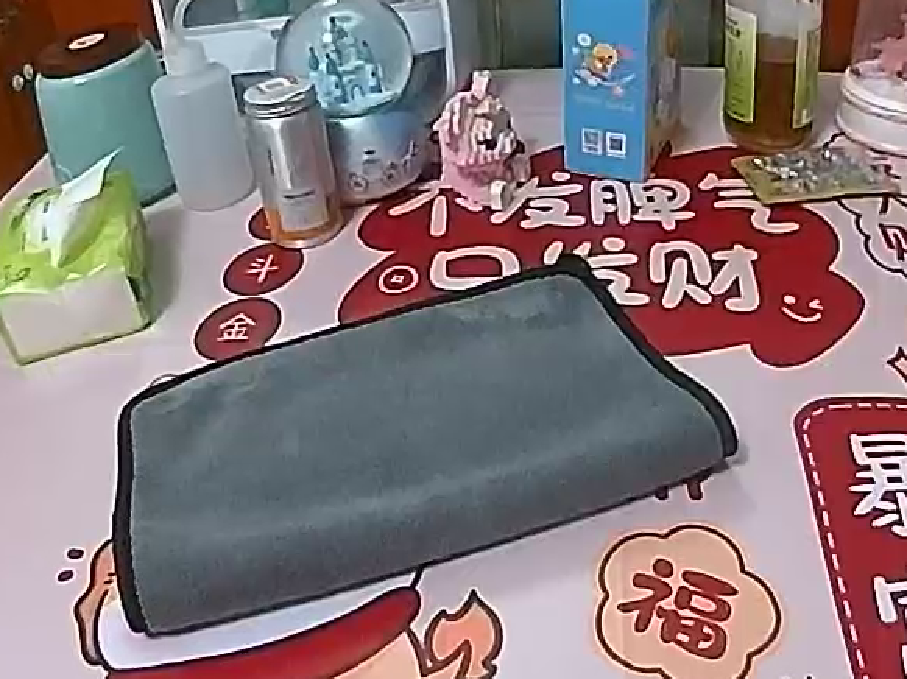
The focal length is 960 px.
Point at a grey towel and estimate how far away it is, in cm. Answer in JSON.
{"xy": [407, 443], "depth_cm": 48.3}
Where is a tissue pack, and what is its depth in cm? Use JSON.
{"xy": [69, 274], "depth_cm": 55.4}
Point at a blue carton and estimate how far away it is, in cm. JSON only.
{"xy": [622, 55], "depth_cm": 61.4}
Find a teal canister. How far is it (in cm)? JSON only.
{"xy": [103, 109], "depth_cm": 64.7}
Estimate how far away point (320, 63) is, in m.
0.63
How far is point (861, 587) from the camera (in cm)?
41.4
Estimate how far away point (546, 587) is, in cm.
42.9
